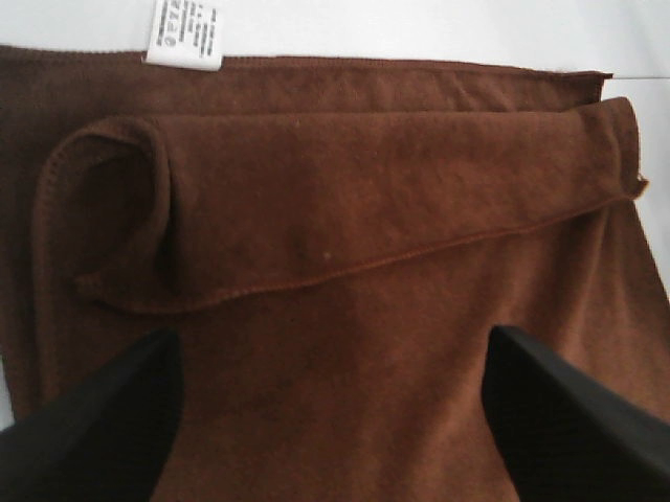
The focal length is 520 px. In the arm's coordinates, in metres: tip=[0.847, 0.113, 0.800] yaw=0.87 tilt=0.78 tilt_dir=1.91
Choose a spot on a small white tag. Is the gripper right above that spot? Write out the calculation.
Small white tag: at (183, 31)
Going straight down, the gripper lands at: (231, 369)
Gap right in the picture ≈ -0.033 m
Gap up in the picture ≈ 0.118 m
Picture right, in the arm's axes = (cos(yaw), sin(yaw)) = (cos(0.87), sin(0.87)) = (0.645, 0.764)
Picture up, in the arm's axes = (-sin(yaw), cos(yaw)) = (-0.764, 0.645)
Move = gap right × picture right + gap up × picture up = -0.033 × (0.645, 0.764) + 0.118 × (-0.764, 0.645) = (-0.111, 0.051) m
New position = tip + move = (0.847, 0.113) + (-0.111, 0.051) = (0.736, 0.164) m
Length of the move = √((-0.111)² + 0.051²) = 0.122 m
Lined up (within 0.02 m)? 0.122 ≥ 0.02, so no
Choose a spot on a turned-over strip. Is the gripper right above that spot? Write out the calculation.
Turned-over strip: at (356, 209)
Going straight down, the gripper lands at: (231, 369)
Gap right in the picture ≈ 0.048 m
Gap up in the picture ≈ 0.067 m
Picture right, in the arm's axes = (cos(yaw), sin(yaw)) = (cos(0.87), sin(0.87)) = (0.645, 0.764)
Picture up, in the arm's axes = (-sin(yaw), cos(yaw)) = (-0.764, 0.645)
Move = gap right × picture right + gap up × picture up = 0.048 × (0.645, 0.764) + 0.067 × (-0.764, 0.645) = (-0.020, 0.080) m
New position = tip + move = (0.847, 0.113) + (-0.020, 0.080) = (0.827, 0.193) m
Length of the move = √((-0.020)² + 0.080²) = 0.082 m
Lined up (within 0.02 m)? 0.082 ≥ 0.02, so no
